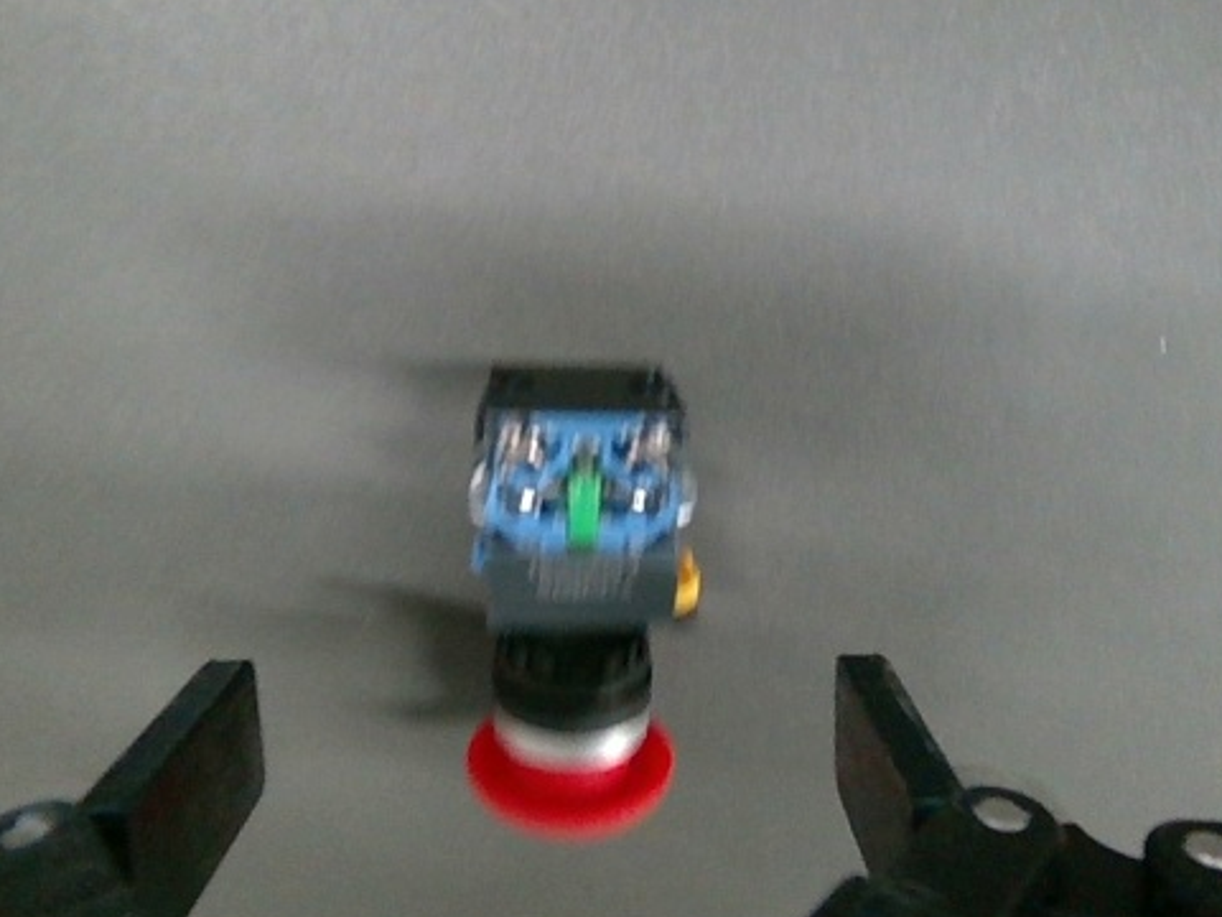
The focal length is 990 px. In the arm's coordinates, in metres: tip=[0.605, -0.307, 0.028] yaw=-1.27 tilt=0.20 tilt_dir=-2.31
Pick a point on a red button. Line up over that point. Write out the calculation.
Red button: pixel (574, 597)
Going straight down, the gripper lands at: (551, 723)
Gap right in the image ~ 0.004 m
Gap up in the image ~ 0.024 m
Image right, in the arm's axes = (cos(yaw), sin(yaw)) = (cos(-1.27), sin(-1.27)) = (0.296, -0.955)
Image up, in the arm's axes = (-sin(yaw), cos(yaw)) = (0.955, 0.296)
Move = gap right * image right + gap up * image up = 0.004 * (0.296, -0.955) + 0.024 * (0.955, 0.296) = (0.024, 0.003) m
New position = tip + move = (0.605, -0.307) + (0.024, 0.003) = (0.629, -0.304) m
Length of the move = sqrt(0.024**2 + 0.003**2) = 0.024 m
Lined up already (within 0.02 m)? 0.024 >= 0.02, so no
